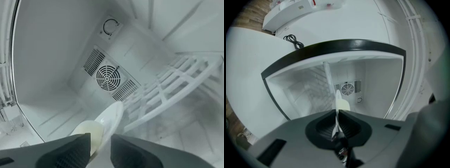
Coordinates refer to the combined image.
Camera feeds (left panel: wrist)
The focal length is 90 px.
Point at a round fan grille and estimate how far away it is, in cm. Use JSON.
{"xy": [107, 76], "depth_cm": 27.0}
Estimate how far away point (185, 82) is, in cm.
7.7
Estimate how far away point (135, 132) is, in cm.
30.7
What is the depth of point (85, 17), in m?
0.181
